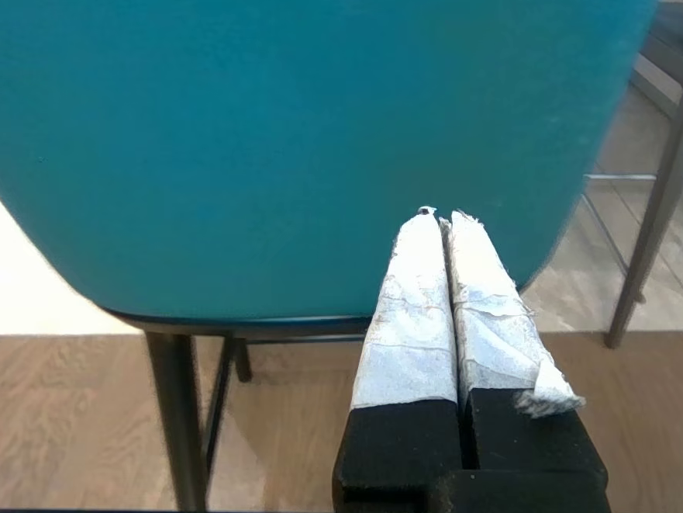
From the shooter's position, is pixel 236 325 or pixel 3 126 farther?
pixel 236 325

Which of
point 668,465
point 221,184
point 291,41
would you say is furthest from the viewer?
point 668,465

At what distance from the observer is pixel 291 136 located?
239mm

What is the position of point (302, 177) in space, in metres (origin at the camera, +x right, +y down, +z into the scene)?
(-0.019, -0.040, 0.259)

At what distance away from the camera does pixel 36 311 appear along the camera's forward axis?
1214mm

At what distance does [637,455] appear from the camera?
2.766 ft

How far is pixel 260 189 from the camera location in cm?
26.3

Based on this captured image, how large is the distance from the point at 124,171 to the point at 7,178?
6.2 centimetres

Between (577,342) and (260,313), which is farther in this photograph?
(577,342)

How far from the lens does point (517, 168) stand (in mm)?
264

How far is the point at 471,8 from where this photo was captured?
19.6cm

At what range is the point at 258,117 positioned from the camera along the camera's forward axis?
232 mm

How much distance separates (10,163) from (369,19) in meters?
0.19

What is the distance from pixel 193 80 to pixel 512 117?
0.15 m

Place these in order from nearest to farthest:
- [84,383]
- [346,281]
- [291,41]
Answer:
[291,41], [346,281], [84,383]

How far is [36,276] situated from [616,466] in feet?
4.45

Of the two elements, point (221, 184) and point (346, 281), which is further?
point (346, 281)

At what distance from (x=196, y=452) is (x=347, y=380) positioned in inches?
19.46

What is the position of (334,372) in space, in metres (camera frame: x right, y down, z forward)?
(-0.012, 0.236, 1.039)

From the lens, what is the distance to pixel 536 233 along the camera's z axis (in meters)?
0.32

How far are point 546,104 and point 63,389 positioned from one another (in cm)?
108.1

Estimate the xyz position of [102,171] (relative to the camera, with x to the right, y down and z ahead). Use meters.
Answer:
(-0.115, -0.041, 0.257)

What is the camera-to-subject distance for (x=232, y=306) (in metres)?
0.34
